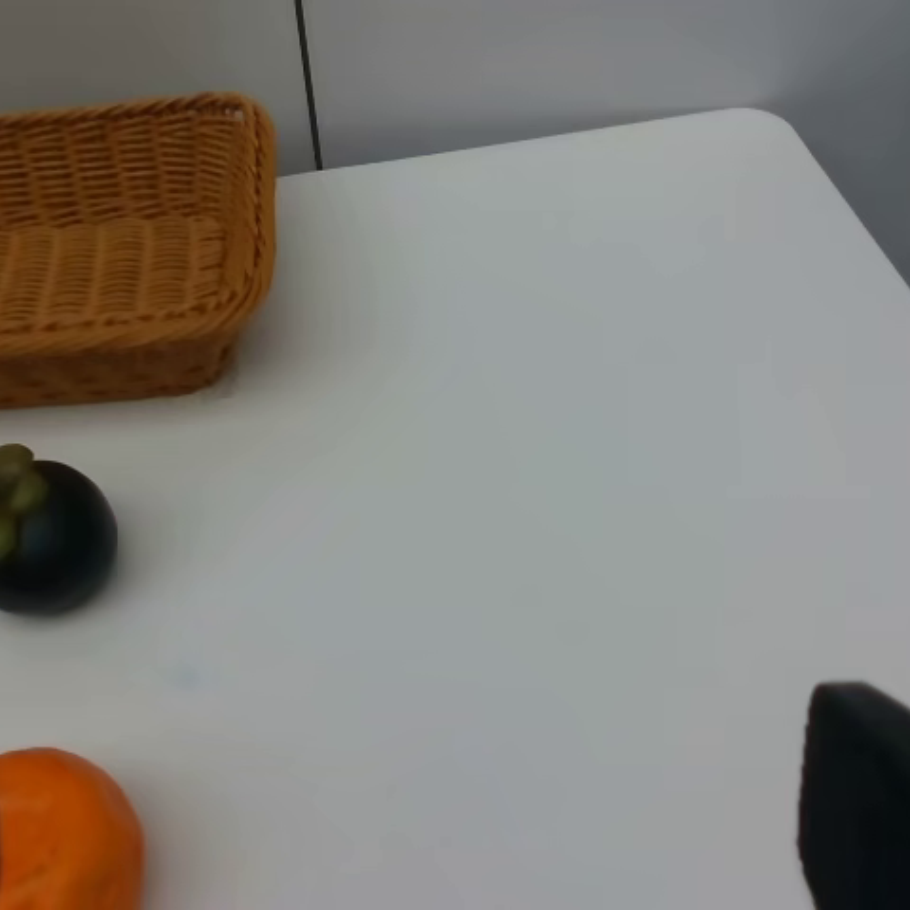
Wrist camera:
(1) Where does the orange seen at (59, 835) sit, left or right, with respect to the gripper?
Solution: Left
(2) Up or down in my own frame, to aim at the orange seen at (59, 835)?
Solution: Down
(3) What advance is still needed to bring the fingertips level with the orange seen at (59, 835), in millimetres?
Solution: 188 millimeters
